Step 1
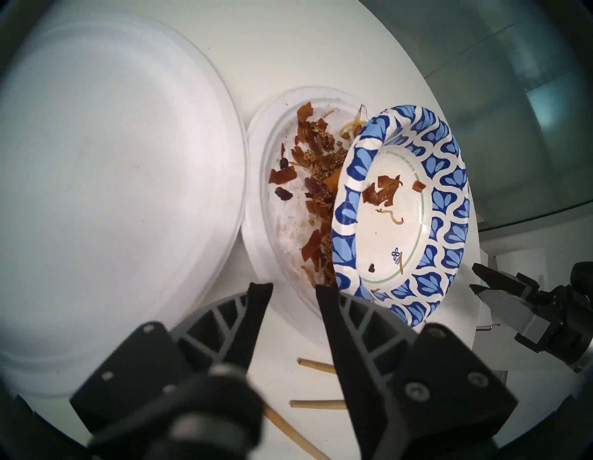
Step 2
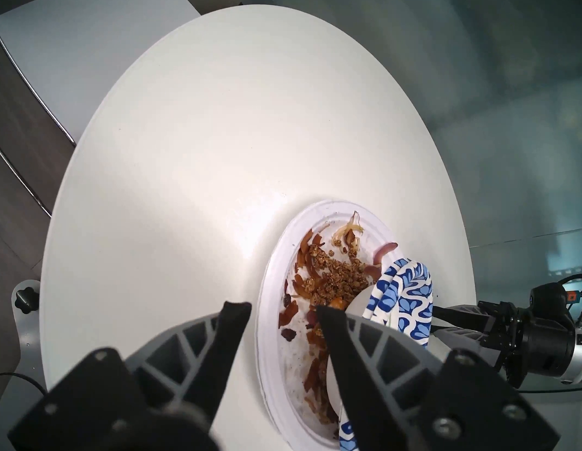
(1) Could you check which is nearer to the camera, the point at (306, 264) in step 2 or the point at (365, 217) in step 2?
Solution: The point at (306, 264) in step 2
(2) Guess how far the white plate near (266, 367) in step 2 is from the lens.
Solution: 17.5 cm
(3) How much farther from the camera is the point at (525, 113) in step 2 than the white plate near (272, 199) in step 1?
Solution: 43.3 cm
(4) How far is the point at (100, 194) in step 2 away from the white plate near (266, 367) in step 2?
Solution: 15.5 cm
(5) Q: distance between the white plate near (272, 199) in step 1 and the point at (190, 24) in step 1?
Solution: 18.3 cm
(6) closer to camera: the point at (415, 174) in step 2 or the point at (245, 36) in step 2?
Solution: The point at (245, 36) in step 2
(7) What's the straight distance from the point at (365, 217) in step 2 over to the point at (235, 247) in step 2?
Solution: 16.4 cm
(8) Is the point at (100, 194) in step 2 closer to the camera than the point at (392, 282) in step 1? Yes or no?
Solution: Yes
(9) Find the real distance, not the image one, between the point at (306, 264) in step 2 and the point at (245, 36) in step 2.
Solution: 24.2 cm
